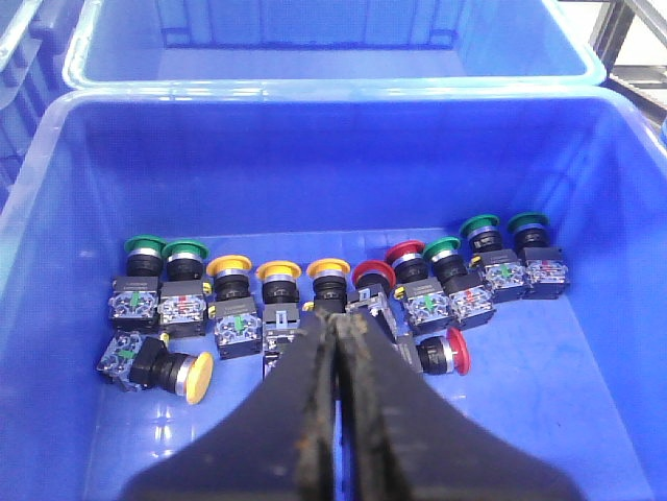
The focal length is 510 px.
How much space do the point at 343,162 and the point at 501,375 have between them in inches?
8.50

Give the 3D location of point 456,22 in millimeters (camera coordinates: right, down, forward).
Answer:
(162, -270, 679)

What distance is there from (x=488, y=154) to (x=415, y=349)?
173 mm

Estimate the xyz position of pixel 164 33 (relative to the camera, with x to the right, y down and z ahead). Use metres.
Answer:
(-0.215, -0.244, 0.651)

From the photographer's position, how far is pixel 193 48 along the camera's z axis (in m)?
0.68

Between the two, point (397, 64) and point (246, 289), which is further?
point (397, 64)

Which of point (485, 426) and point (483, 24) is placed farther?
point (483, 24)

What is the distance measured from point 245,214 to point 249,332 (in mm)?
112

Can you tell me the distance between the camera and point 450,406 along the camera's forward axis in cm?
7.5

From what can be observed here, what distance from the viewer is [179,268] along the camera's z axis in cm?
42.4

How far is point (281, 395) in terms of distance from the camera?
0.08 metres

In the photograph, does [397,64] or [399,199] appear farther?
[397,64]

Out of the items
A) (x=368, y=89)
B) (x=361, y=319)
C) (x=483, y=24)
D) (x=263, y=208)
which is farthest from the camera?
(x=483, y=24)

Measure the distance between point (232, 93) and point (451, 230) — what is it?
253 millimetres

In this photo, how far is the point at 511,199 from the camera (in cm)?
48.1

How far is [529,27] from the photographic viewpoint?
506mm

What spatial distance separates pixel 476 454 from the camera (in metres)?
0.06

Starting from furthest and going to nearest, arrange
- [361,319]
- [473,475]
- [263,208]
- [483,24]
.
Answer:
[483,24] → [263,208] → [361,319] → [473,475]

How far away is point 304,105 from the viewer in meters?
0.37

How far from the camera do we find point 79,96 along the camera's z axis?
0.35 meters

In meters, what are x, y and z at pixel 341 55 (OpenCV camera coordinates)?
(0.009, -0.230, 0.689)

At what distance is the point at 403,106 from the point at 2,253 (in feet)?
0.90

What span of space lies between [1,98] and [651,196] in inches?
18.76
